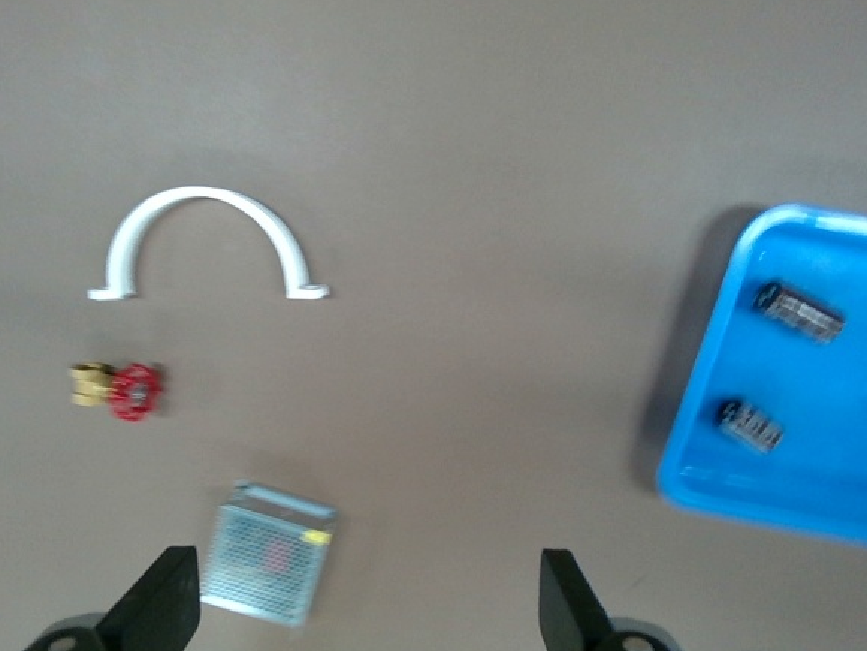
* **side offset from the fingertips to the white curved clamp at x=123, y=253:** left by 22.7 centimetres
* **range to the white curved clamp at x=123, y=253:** 48.4 centimetres
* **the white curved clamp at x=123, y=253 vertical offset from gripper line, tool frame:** up by 12.4 centimetres
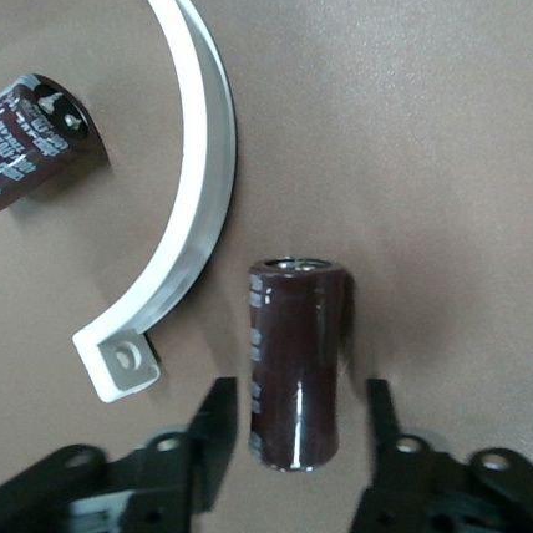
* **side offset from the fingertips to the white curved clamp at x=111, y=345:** left by 6.4 centimetres
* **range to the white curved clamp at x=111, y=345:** 16.3 centimetres
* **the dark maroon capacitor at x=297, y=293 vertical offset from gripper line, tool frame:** up by 4.8 centimetres
